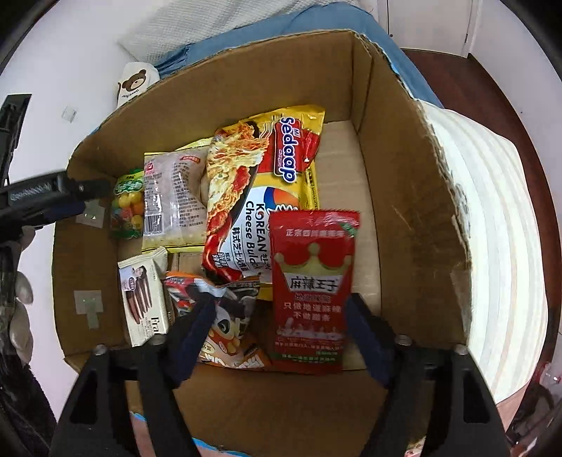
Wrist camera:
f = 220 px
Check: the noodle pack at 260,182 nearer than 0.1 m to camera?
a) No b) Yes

a)

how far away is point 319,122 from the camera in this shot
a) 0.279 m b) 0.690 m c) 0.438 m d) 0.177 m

d)

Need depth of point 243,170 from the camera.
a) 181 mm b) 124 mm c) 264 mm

a)

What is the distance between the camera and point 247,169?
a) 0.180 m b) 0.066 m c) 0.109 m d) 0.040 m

a)

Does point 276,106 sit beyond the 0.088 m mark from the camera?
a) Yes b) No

a)

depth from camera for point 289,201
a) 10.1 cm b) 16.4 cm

b)

